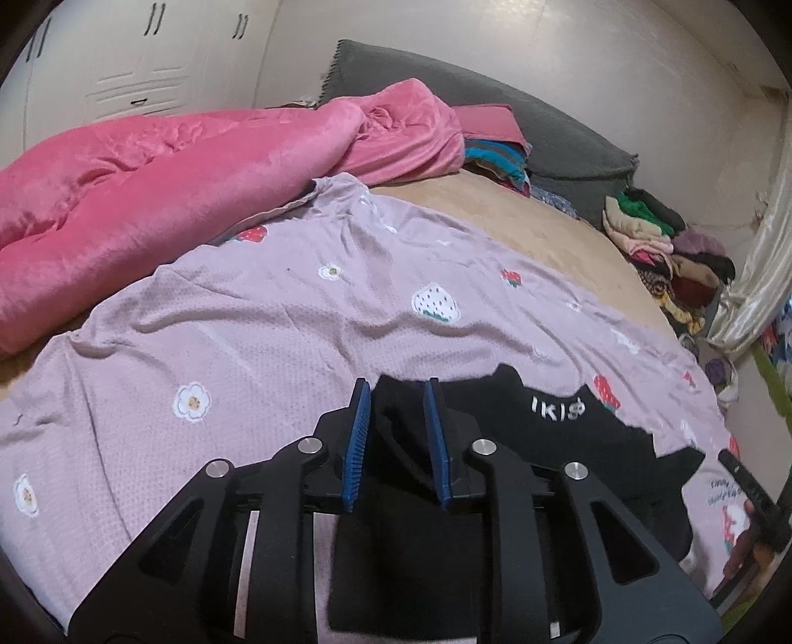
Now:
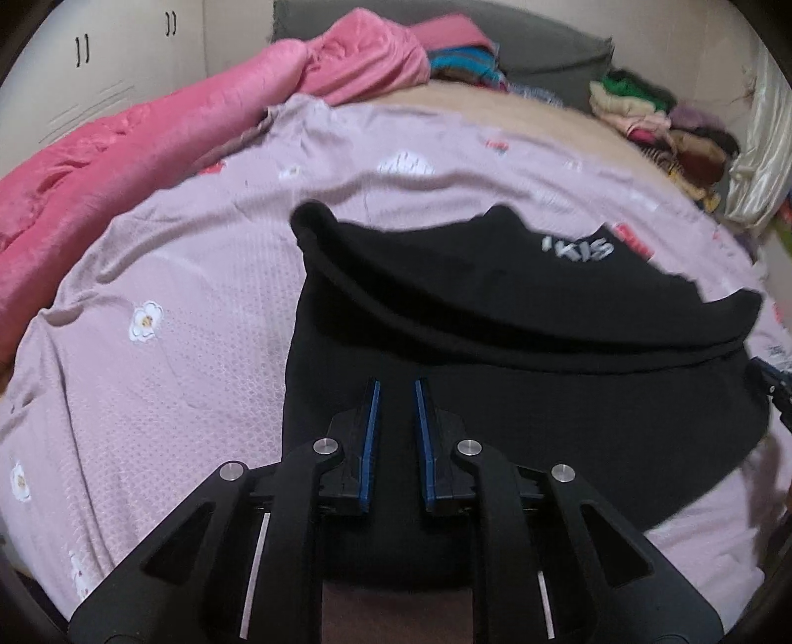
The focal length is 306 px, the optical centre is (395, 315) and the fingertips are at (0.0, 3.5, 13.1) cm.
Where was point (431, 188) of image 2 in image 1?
[454, 335]
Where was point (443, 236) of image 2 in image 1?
[456, 391]
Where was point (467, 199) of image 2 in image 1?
[480, 350]
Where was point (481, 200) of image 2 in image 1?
[491, 352]
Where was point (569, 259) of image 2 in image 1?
[550, 418]
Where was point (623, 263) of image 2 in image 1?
[592, 421]
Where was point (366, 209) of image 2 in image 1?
[400, 352]
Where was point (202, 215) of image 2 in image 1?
[252, 306]
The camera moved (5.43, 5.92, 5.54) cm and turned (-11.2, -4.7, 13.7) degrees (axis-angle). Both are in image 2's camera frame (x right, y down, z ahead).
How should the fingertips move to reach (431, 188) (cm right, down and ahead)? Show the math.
Match in image 1: (454, 335)
Lens distortion: too large to triangulate
Depth ≈ 27.3 cm
Right of the camera ≈ 3.4 cm
Down from the camera ≈ -12.1 cm
From the fingertips = (right, down, depth) - fingertips = (3.4, -12.1, 27.3) - (0.0, 3.5, 13.1) = (3.4, -15.6, 14.2) cm
If I closed now, would that point be between the fingertips? no
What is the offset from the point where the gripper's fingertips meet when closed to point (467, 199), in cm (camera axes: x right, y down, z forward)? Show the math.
Match in image 1: (480, 350)
Lens distortion: too large to triangulate
Depth ≈ 27.1 cm
Right of the camera ≈ 6.8 cm
Down from the camera ≈ -11.1 cm
From the fingertips = (right, down, depth) - fingertips = (6.8, -11.1, 27.1) - (0.0, 3.5, 13.1) = (6.8, -14.6, 14.0) cm
If I closed now, would that point be between the fingertips? no
